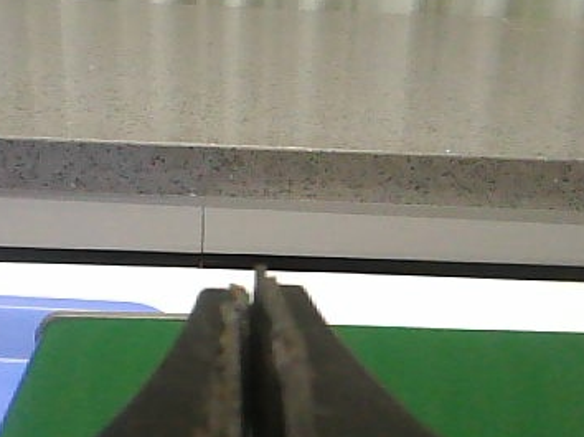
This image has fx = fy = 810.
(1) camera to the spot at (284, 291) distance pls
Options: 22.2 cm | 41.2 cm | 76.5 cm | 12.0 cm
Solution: 12.0 cm
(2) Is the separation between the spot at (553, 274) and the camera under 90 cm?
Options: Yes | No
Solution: Yes
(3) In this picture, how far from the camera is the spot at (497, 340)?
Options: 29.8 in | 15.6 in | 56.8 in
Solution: 15.6 in
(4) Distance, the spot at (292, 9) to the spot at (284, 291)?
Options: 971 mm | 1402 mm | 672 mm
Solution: 971 mm
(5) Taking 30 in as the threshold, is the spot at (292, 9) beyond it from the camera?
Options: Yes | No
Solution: Yes
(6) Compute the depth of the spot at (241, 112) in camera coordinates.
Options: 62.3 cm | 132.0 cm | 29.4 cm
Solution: 62.3 cm
